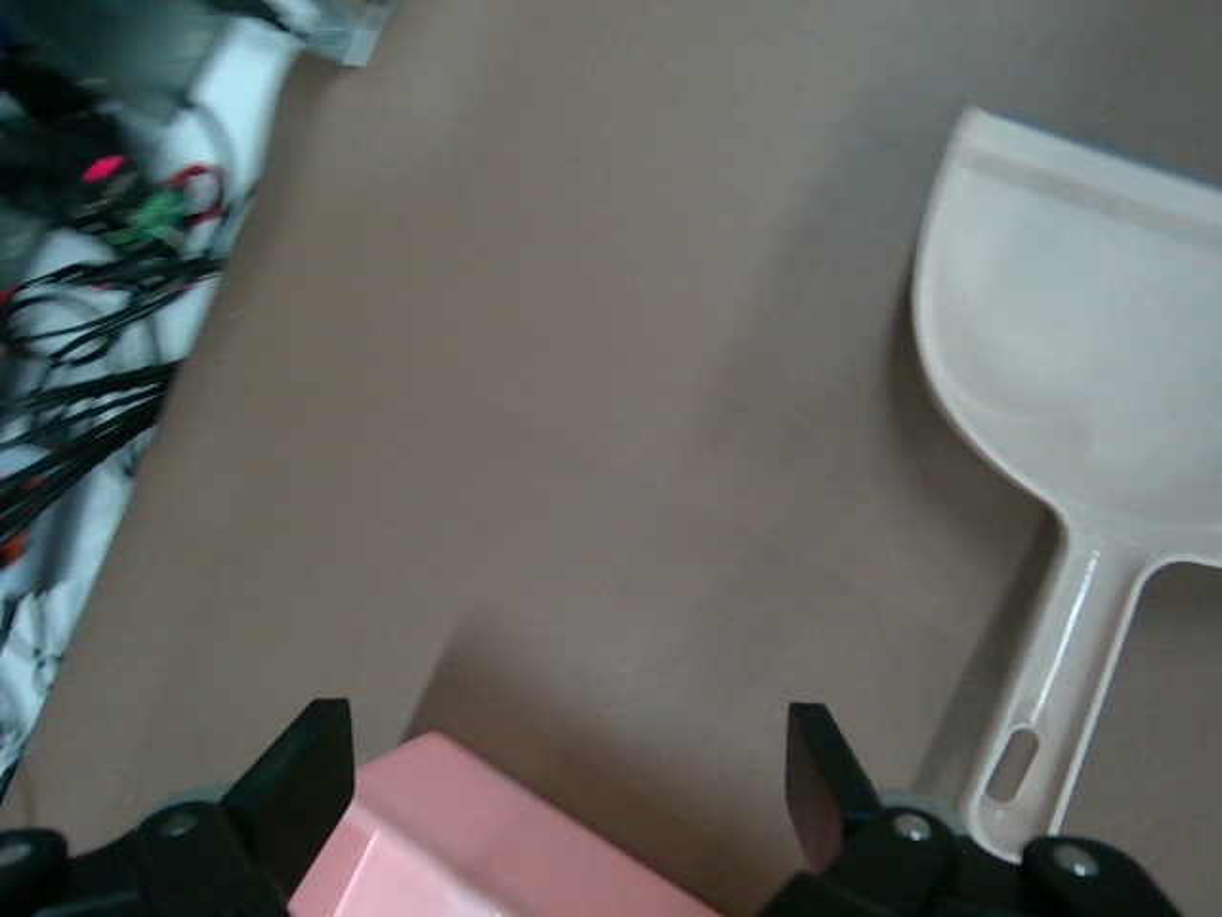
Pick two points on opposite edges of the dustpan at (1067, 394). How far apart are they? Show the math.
True span ≈ 29.9 cm
Endpoints: (1067, 142), (1067, 807)
Apparent span = 807 - 142 = 665 px
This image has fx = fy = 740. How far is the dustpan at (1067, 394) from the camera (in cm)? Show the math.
Distance from the camera = focal length × true span / apparent span = 740 × 29.9 / 665 = 33.3 cm
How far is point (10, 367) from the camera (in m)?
0.47
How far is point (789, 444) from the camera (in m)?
0.36
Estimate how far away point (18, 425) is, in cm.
46.6
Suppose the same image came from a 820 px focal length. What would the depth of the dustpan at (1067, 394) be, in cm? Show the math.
Distance from the camera = focal length × true span / apparent span = 820 × 29.9 / 665 = 36.9 cm
